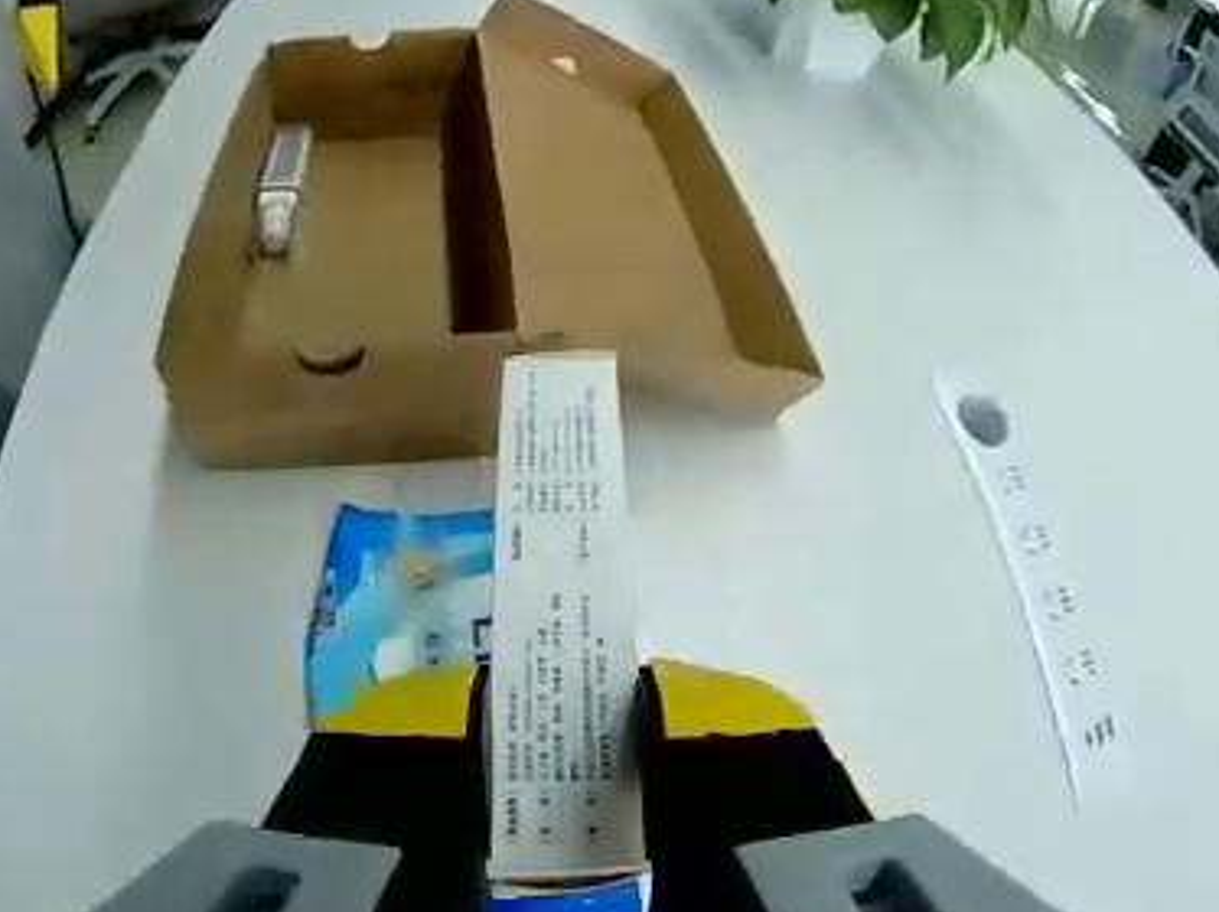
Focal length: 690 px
- how wide the slim white carton is?
[A] 4.6 inches
[B] 2.2 inches
[C] 1.1 inches
[D] 9.5 inches
- [C] 1.1 inches
- Of the two, the slim white carton and the blue pack, which is closest to the camera?
[A] the slim white carton
[B] the blue pack
- [A] the slim white carton
- How far is the blue pack near (396, 594) away from the slim white carton near (565, 574)?
[A] 2.9 inches
[B] 21.8 inches
[C] 11.1 inches
[D] 5.6 inches
- [D] 5.6 inches
